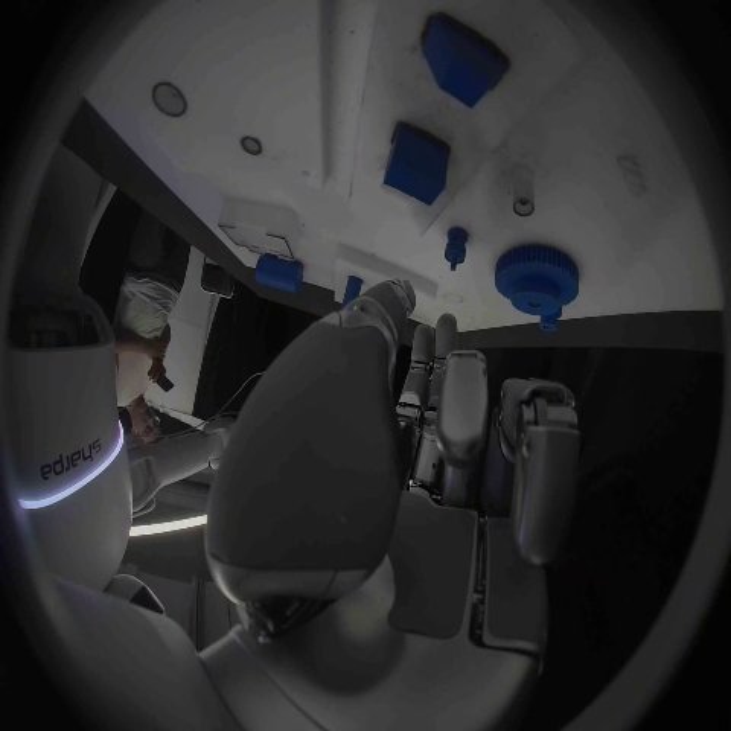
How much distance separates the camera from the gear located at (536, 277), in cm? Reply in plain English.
From where the picture was taken, the gear located at (536, 277) is about 10.0 centimeters away.

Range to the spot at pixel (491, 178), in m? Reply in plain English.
The distance between the lens and the spot at pixel (491, 178) is 0.070 meters.

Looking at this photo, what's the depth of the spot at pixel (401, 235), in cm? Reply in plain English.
From the lens, the spot at pixel (401, 235) is about 13.7 centimeters away.

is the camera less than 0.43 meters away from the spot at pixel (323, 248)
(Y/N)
Y

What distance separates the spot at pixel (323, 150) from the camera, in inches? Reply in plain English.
The estimated depth of the spot at pixel (323, 150) from the camera is 2.9 inches.

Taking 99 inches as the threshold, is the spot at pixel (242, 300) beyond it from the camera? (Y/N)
N

